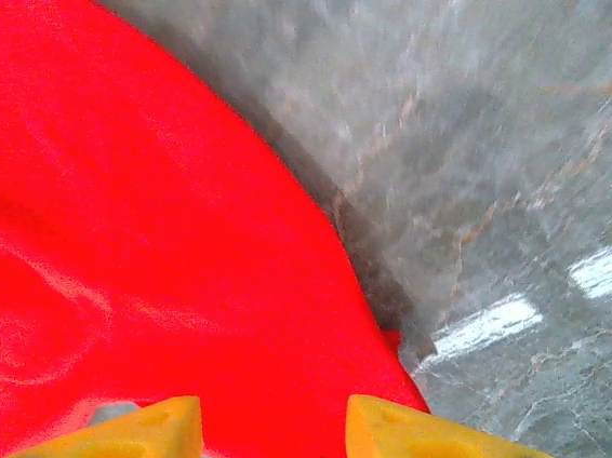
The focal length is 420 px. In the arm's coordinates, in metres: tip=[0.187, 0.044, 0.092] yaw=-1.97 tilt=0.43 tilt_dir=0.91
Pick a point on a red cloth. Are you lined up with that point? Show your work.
Red cloth: pixel (124, 248)
Spot straight below the gripper: (364, 273)
Error right in the picture ~ -0.117 m
Error up in the picture ~ -0.003 m
Picture right, in the arm's axes = (cos(yaw), sin(yaw)) = (cos(-1.97), sin(-1.97)) = (-0.389, -0.921)
Picture up, in the arm's axes = (-sin(yaw), cos(yaw)) = (0.921, -0.389)
Move = error right * picture right + error up * picture up = -0.117 * (-0.389, -0.921) + (-0.003) * (0.921, -0.389) = (0.043, 0.109) m
New position = tip + move = (0.187, 0.044) + (0.043, 0.109) = (0.230, 0.153) m
Distance to move = sqrt(0.043**2 + 0.109**2) = 0.117 m
Lined up (within 0.02 m)? 0.117 >= 0.02, so no
